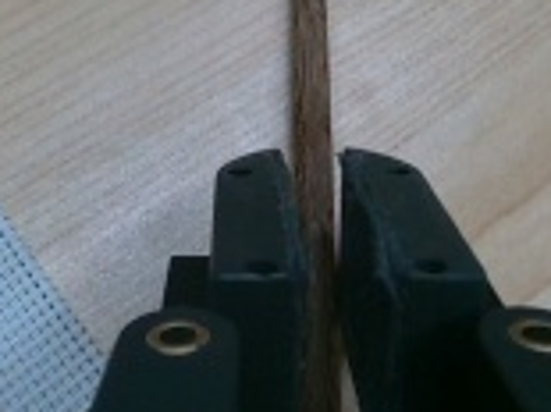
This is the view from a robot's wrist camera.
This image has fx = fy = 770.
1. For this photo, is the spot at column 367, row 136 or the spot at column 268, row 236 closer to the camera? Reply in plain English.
Between the spot at column 268, row 236 and the spot at column 367, row 136, the nearer to the camera turns out to be the spot at column 268, row 236.
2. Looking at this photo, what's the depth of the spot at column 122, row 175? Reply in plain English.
The spot at column 122, row 175 appears at a camera distance of 11.6 cm.
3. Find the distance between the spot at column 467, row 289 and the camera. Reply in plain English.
From the lens, the spot at column 467, row 289 is about 7.4 cm away.
